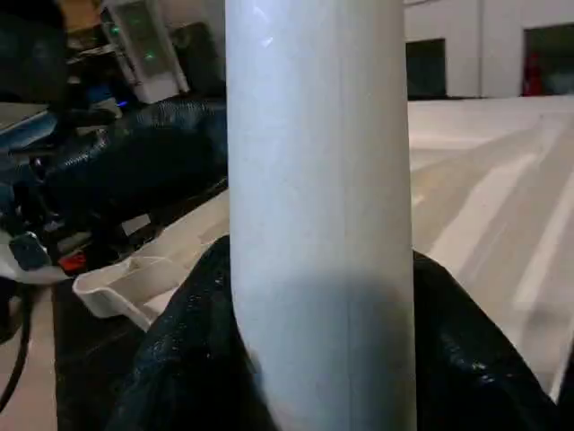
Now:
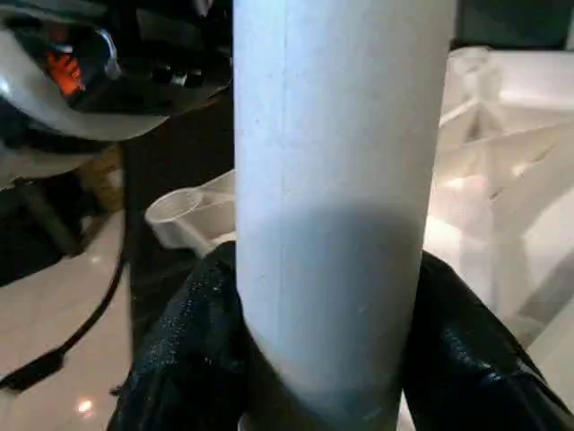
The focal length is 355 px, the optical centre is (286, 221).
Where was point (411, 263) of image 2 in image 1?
on the gripper
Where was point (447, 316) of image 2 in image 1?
on the gripper
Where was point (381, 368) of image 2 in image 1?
on the gripper
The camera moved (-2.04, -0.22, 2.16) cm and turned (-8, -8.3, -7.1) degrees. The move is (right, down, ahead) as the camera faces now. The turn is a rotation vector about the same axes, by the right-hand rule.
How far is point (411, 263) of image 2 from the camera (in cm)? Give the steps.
Same point in image 1: it moves with the camera, so can't triangulate
Depth by eye: about 7.2 cm
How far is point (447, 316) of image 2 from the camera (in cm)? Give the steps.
Same point in image 1: it moves with the camera, so can't triangulate
Depth by eye: about 7.3 cm
